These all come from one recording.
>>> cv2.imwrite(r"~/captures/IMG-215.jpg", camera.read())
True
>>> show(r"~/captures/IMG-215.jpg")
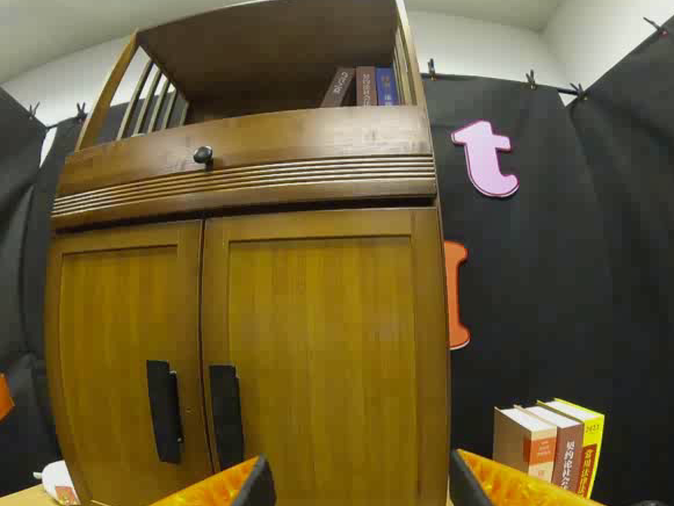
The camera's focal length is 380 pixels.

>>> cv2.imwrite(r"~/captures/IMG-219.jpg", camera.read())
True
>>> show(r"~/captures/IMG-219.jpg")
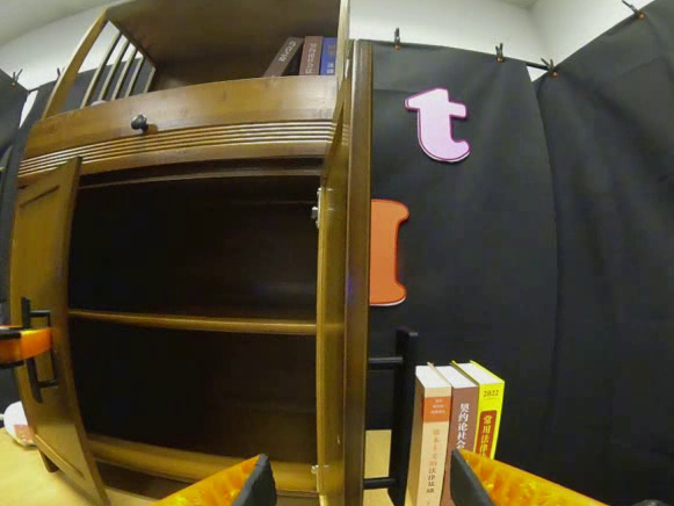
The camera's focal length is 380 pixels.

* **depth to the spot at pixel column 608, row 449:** 0.684 m
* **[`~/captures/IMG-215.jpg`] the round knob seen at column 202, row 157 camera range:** 0.462 m
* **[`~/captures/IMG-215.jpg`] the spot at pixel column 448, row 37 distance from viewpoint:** 1.640 m
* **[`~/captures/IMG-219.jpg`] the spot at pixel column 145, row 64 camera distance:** 0.914 m
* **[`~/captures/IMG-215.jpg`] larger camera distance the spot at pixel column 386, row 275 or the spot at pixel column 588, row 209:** the spot at pixel column 588, row 209
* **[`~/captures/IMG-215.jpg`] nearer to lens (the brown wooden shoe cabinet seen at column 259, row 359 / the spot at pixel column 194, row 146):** the brown wooden shoe cabinet seen at column 259, row 359
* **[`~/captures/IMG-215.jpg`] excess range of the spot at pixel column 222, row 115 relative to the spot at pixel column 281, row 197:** 0.539 m
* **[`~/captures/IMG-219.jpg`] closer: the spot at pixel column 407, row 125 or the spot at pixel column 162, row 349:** the spot at pixel column 162, row 349
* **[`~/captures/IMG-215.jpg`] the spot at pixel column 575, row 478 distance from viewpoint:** 0.379 m
